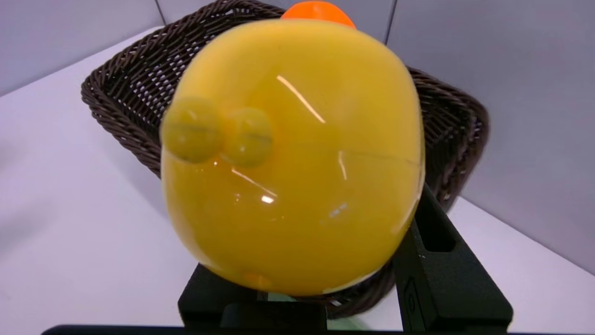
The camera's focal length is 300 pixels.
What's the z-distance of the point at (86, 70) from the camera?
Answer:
43.0 cm
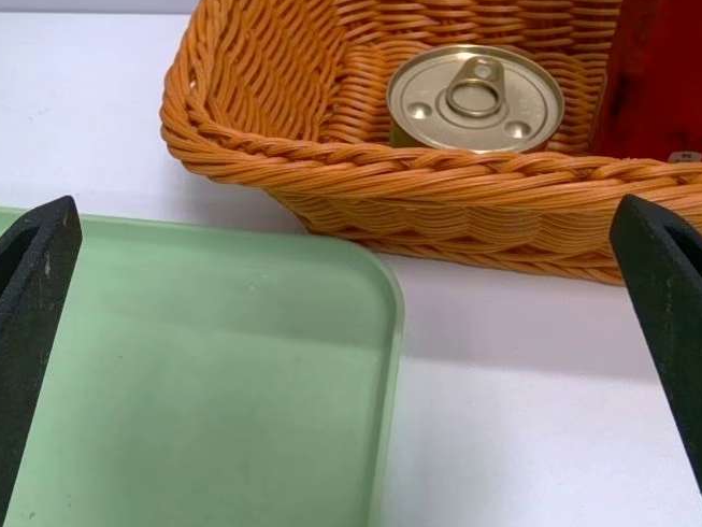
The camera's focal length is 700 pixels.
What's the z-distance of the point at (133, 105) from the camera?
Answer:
35.3 cm
